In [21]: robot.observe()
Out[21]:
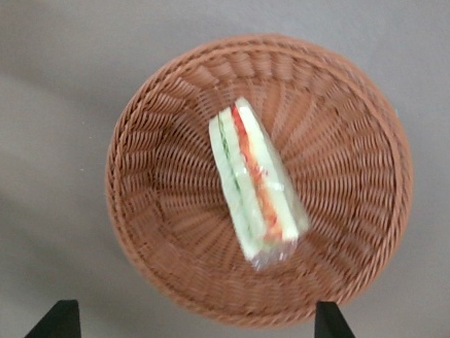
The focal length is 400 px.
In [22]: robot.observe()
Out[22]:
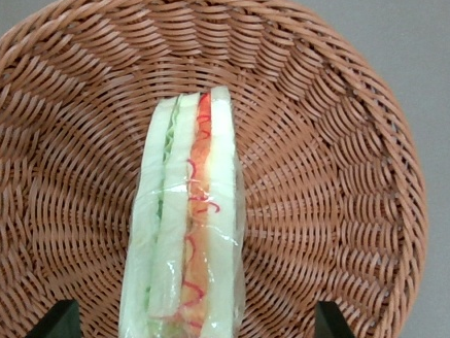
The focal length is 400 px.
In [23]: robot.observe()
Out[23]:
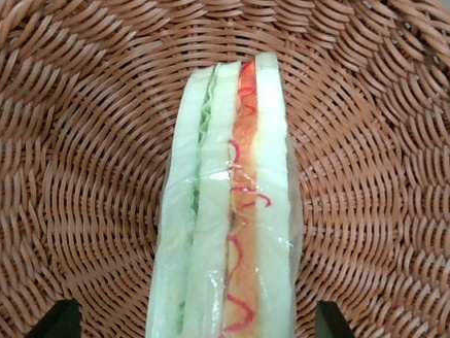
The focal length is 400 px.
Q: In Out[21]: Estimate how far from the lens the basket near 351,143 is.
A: 40.4 centimetres.
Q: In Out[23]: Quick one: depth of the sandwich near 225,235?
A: 14.0 centimetres.
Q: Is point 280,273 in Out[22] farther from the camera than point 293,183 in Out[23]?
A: Yes.
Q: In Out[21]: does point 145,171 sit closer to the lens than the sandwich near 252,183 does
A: No.
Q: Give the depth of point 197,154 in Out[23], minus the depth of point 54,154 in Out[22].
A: -10.5 centimetres.
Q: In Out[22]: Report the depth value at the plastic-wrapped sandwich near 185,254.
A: 17.3 centimetres.
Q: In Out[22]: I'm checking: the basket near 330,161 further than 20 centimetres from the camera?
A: Yes.
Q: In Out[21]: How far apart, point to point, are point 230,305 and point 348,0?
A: 33.3 centimetres.
